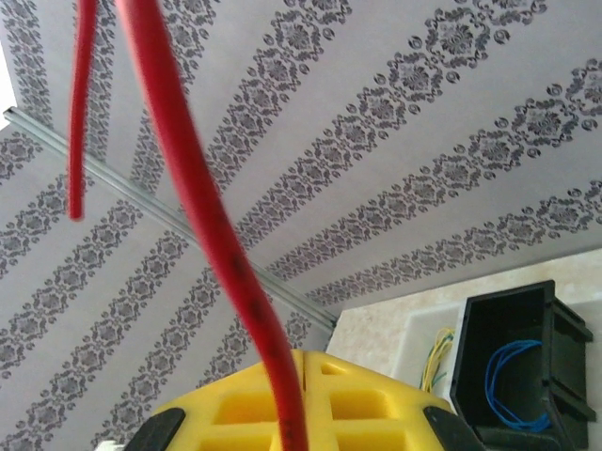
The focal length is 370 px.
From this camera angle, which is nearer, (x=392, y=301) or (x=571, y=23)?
(x=571, y=23)

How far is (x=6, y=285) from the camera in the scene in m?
0.76

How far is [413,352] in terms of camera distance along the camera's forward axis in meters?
0.58

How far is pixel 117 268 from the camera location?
2.832 feet

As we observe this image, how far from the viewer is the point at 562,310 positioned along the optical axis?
0.41m

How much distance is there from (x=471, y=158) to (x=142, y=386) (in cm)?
79.6

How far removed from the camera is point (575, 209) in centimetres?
46.1

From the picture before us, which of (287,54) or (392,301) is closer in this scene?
(287,54)

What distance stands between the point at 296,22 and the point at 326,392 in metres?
0.45

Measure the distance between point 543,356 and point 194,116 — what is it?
1.961 feet

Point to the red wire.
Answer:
(220, 240)

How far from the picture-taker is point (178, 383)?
847 mm

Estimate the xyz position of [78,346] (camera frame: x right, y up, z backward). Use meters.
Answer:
(-0.475, -0.249, -0.781)

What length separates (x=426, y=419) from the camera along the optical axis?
0.06 m

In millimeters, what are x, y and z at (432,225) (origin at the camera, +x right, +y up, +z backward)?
(212, 6, -597)

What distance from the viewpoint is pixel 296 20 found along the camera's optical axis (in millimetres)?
423

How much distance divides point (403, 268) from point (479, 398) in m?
0.30

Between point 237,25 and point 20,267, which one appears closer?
point 237,25
